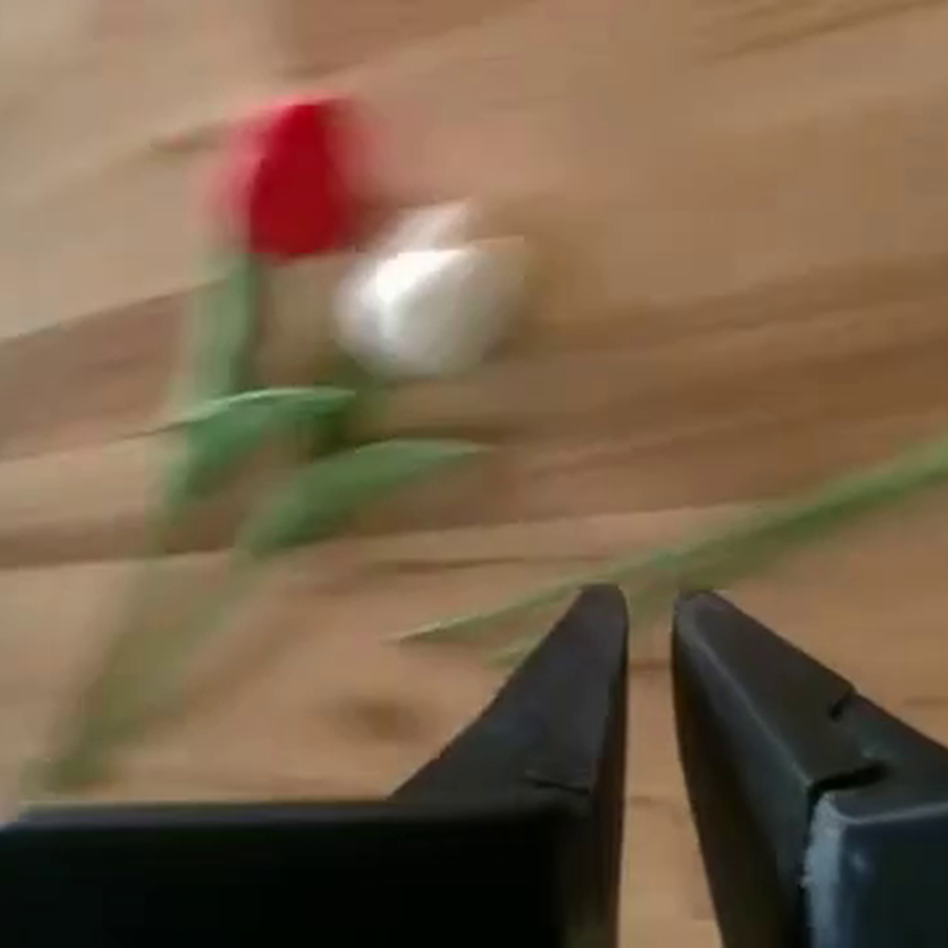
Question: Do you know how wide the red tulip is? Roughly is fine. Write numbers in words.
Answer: three centimetres

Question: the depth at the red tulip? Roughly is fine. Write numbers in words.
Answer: twenty-two centimetres

